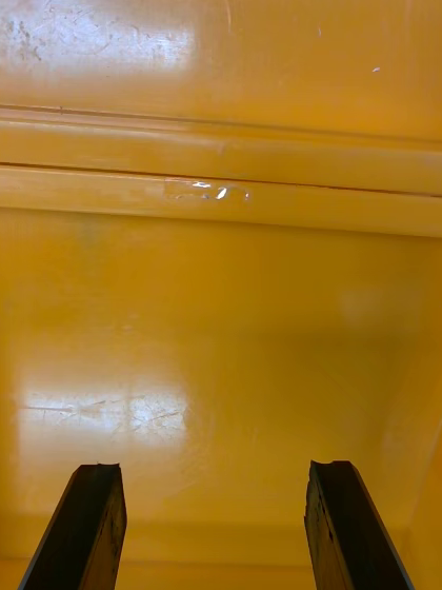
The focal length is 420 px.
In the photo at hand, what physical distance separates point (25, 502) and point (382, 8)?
1.172 feet

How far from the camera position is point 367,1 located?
18.1 centimetres

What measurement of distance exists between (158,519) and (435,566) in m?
0.188

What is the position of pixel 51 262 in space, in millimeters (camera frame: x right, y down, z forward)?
(-92, -17, 223)

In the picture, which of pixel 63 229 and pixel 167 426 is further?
pixel 167 426

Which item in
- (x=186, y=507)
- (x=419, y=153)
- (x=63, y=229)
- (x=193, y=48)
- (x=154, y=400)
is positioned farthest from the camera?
(x=186, y=507)

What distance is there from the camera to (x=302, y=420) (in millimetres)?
265

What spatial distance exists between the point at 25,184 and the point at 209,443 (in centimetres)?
19.3

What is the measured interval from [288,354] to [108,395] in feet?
0.368

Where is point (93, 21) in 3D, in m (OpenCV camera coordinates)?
(-0.058, -0.125, 0.182)

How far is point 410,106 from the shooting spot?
19.8 cm

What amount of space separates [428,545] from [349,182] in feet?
0.878

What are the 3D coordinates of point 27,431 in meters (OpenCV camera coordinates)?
(-0.123, 0.087, 0.263)

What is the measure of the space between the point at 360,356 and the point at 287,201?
5.27 inches

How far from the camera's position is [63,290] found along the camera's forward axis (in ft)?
0.751

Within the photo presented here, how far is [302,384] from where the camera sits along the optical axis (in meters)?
0.255

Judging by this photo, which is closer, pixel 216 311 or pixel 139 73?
pixel 139 73

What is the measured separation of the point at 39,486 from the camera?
11.01 inches

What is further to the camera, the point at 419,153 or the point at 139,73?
the point at 139,73

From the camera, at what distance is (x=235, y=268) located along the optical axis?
0.743 ft

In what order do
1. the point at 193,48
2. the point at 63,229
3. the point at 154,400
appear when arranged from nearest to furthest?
the point at 193,48, the point at 63,229, the point at 154,400

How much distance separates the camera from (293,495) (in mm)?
287

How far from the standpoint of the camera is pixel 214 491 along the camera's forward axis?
11.19 inches
